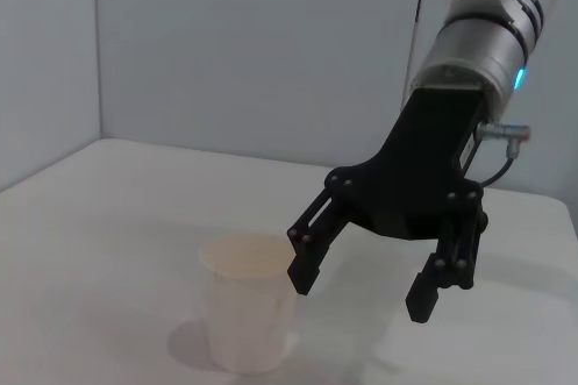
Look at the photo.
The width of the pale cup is 6 cm.
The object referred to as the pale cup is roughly 10 cm long.
